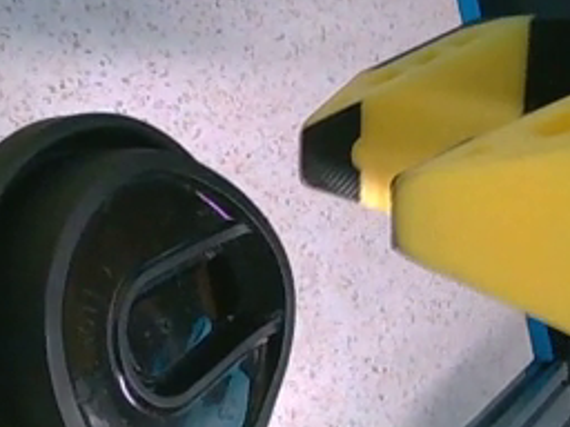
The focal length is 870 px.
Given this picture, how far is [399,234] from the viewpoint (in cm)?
15.3

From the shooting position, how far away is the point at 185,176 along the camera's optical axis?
173mm

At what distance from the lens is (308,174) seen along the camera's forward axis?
20.6 cm

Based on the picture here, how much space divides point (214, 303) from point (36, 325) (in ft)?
0.169

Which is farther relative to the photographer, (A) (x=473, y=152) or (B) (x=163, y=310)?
(B) (x=163, y=310)

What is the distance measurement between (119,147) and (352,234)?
0.313 metres

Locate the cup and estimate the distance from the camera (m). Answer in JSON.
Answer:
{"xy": [52, 334], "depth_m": 0.141}

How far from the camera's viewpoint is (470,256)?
0.147 meters

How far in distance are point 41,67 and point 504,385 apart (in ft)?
1.389

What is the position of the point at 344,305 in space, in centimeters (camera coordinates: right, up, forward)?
(2.9, -4.8, 45.7)

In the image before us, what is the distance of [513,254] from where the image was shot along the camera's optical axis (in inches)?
5.63

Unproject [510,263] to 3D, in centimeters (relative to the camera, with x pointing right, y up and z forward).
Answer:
(3.6, -0.8, 14.4)

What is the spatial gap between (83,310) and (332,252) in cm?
31.2

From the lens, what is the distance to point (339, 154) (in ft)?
0.676

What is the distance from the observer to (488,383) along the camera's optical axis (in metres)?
0.591

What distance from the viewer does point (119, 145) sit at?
176 mm

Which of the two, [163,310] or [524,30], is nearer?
[163,310]
